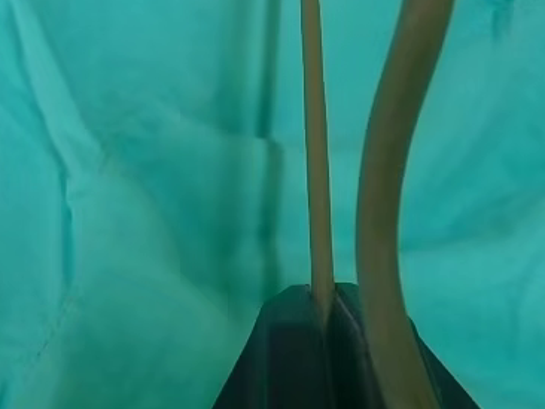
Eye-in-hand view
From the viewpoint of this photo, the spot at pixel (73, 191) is 147 millimetres away.
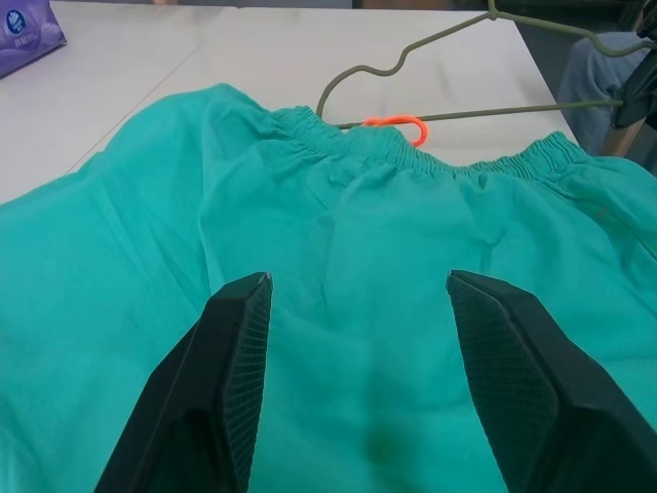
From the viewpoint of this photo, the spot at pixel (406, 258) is 195 millimetres away.
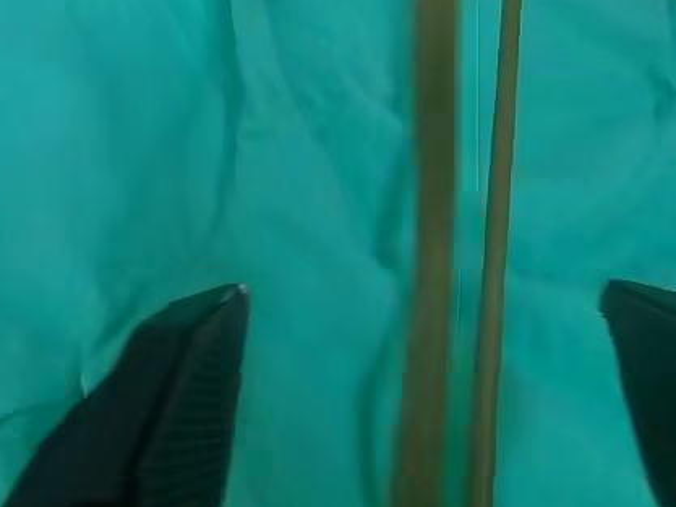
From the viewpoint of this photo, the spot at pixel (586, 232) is 169 millimetres away.
